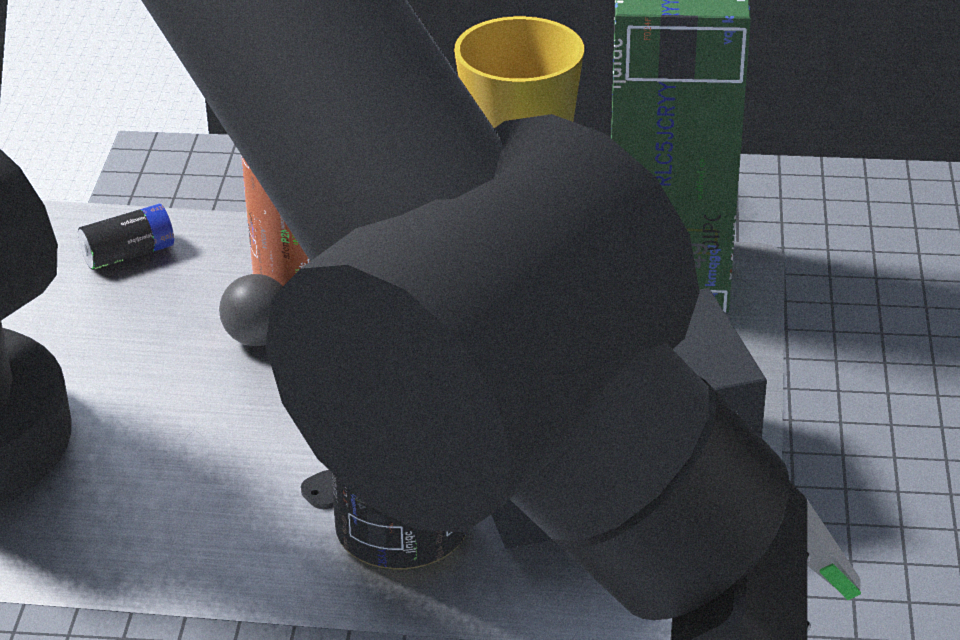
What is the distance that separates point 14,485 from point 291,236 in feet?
0.678

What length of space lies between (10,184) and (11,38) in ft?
6.188

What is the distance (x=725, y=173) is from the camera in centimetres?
112.5

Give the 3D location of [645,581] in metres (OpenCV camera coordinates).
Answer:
(0.054, 0.086, 0.690)

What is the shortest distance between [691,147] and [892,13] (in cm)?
49.3

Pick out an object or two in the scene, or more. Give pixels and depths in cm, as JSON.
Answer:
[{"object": "box", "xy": [686, 114], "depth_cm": 110.5}, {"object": "ball", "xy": [248, 308], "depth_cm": 113.6}]

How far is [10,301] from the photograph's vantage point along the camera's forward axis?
3.380ft

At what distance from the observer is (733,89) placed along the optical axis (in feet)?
3.589

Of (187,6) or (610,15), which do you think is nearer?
(187,6)

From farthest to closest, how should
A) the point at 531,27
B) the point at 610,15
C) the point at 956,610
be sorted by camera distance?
the point at 610,15, the point at 531,27, the point at 956,610

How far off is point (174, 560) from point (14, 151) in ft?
5.476

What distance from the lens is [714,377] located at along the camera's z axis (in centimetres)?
101.2

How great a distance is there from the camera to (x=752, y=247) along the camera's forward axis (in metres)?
1.232

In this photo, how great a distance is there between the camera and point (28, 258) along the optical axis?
102.4 centimetres

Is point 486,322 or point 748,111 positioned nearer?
point 486,322

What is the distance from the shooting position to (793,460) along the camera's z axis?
1.081 m

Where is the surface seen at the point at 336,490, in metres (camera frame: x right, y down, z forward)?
(-0.069, 0.082, 1.009)

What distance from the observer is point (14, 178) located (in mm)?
1020
